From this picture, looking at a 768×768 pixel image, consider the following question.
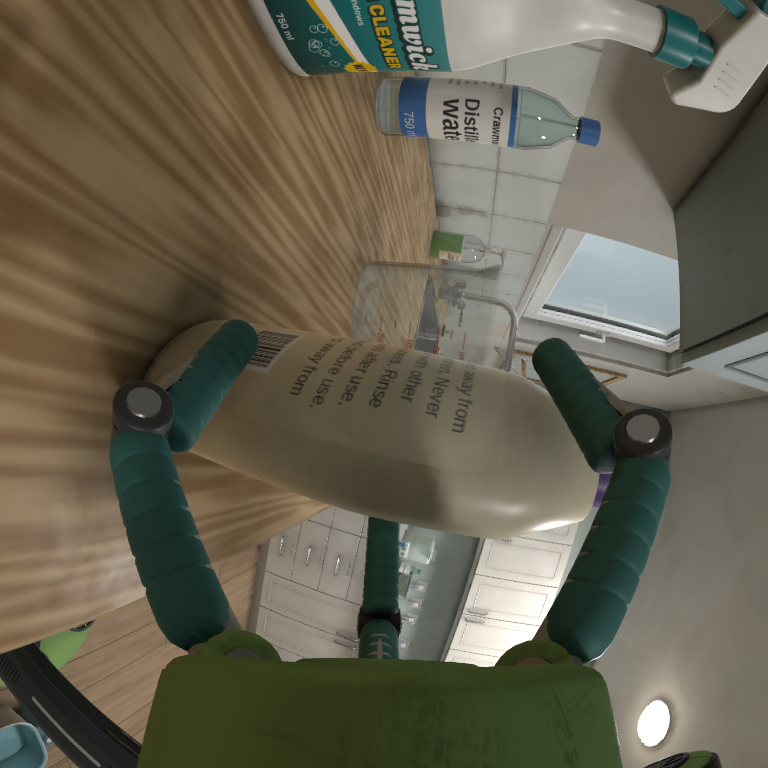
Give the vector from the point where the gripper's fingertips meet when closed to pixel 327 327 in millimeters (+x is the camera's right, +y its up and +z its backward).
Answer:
(-54, 63, -204)

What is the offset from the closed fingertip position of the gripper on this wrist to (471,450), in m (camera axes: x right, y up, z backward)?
(0.024, -0.009, 0.021)

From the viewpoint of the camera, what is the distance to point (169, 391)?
7.4 cm

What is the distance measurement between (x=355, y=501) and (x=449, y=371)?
0.187 ft

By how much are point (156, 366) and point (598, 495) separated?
0.599 feet

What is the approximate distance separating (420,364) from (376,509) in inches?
2.16

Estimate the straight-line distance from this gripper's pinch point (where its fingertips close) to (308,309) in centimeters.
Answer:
18.5

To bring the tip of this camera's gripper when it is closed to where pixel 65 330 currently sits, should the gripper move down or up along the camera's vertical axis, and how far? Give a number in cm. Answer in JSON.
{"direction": "up", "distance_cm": 3.0}

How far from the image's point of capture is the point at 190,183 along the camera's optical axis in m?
0.136

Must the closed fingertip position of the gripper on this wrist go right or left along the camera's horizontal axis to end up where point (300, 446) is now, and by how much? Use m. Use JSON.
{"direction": "left", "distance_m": 0.029}

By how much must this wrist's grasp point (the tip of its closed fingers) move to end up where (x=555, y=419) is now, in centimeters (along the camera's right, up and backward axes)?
(5.7, -0.1, 1.0)

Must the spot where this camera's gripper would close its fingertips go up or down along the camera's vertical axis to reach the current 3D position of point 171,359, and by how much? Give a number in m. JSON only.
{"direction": "up", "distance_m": 0.022}

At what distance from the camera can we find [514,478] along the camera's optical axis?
0.104m

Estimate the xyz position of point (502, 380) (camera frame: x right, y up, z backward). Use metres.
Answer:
(0.044, 0.001, -0.132)

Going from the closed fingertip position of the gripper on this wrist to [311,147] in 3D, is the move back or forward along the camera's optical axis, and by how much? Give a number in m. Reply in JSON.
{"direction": "forward", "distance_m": 0.095}

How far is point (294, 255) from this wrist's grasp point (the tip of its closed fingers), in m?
0.168

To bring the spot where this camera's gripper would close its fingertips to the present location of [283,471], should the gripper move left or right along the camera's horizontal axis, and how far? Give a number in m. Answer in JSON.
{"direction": "left", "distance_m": 0.036}

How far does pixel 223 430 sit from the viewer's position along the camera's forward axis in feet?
0.403

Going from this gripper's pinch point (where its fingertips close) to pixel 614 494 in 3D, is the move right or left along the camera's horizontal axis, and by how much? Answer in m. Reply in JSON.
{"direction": "right", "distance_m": 0.043}

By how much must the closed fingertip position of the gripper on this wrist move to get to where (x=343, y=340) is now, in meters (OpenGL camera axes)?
(-0.020, 0.029, -0.024)
